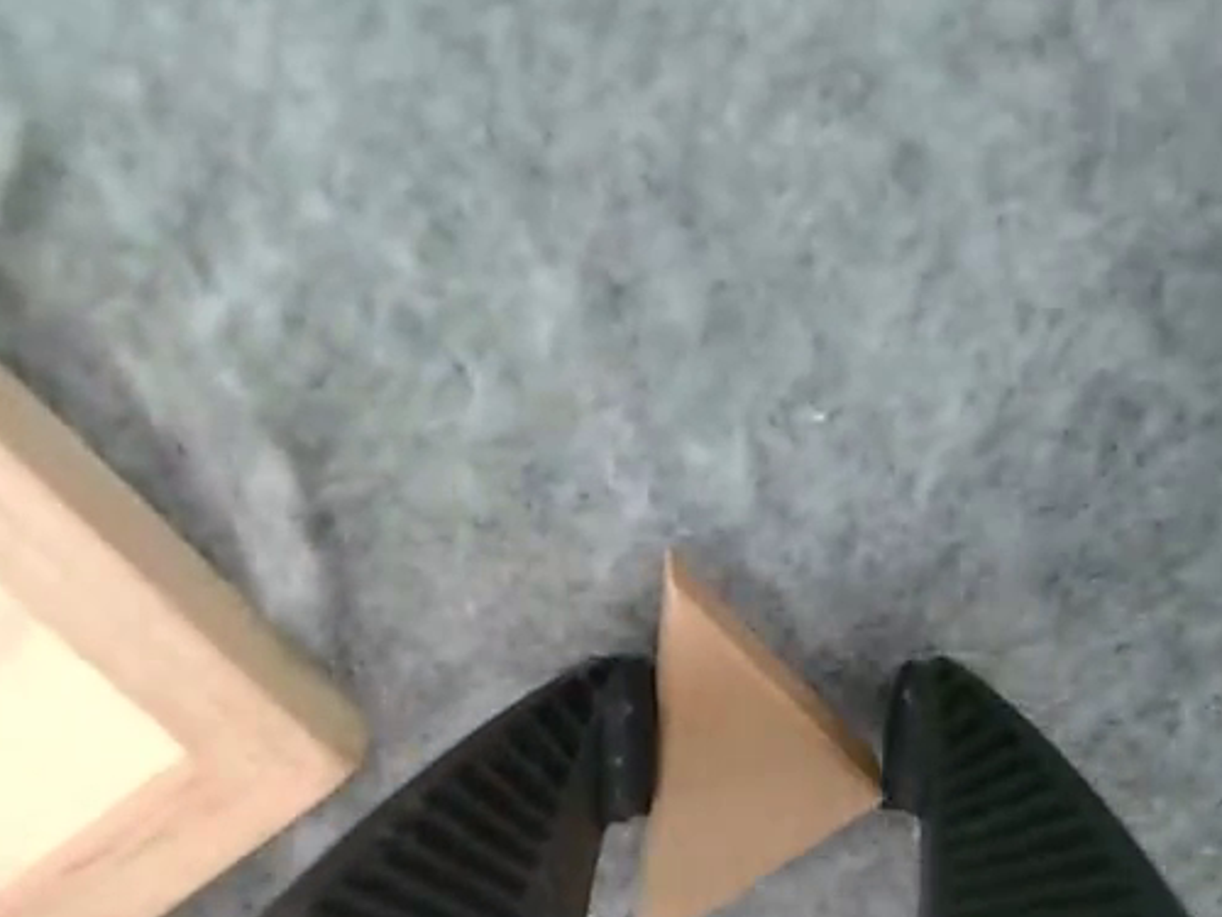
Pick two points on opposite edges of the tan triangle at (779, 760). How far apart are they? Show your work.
True size ~ 2.3 cm
Opposite edges: (659, 752), (878, 768)
Size in the image = sqrt((878 - 659)**2 + (768 - 752)**2) = 220 px
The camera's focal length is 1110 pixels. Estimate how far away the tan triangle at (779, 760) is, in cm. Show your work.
Depth = focal length * true size / size in the image = 1110 * 2.3 / 220 = 11.6 cm
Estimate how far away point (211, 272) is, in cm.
9.7
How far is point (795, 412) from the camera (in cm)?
10.7
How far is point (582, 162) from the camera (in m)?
0.097
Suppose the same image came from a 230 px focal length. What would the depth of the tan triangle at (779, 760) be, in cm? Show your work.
Depth = focal length * true size / size in the image = 230 * 2.3 / 220 = 2.4 cm
